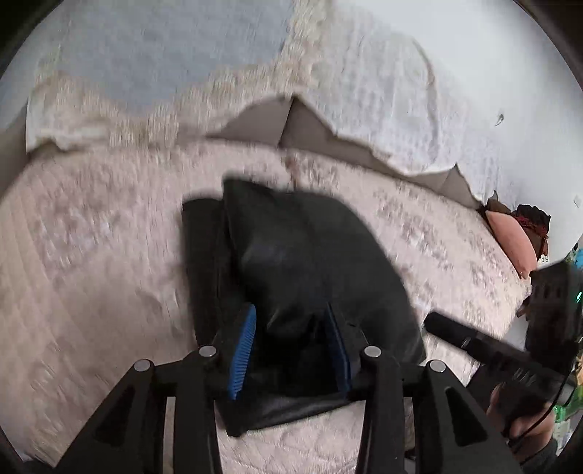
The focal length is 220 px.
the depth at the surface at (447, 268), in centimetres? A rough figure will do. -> 36 cm
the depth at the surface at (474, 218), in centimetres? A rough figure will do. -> 74 cm
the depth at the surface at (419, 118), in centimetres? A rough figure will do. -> 48 cm
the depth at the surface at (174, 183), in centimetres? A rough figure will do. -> 28 cm
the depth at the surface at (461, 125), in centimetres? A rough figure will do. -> 54 cm
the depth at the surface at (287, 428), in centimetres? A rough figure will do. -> 13 cm
